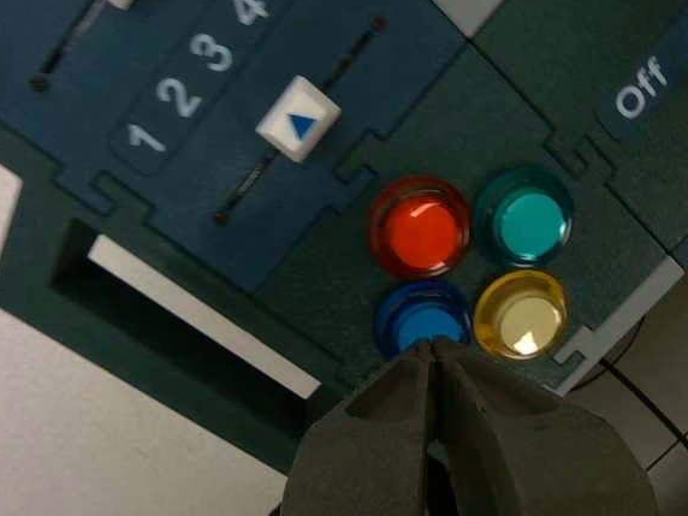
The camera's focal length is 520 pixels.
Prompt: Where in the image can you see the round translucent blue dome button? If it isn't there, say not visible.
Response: (422, 320)

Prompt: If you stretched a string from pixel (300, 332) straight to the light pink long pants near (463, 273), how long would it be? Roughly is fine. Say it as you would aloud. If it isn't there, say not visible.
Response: not visible

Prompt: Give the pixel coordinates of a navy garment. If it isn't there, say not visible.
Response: not visible

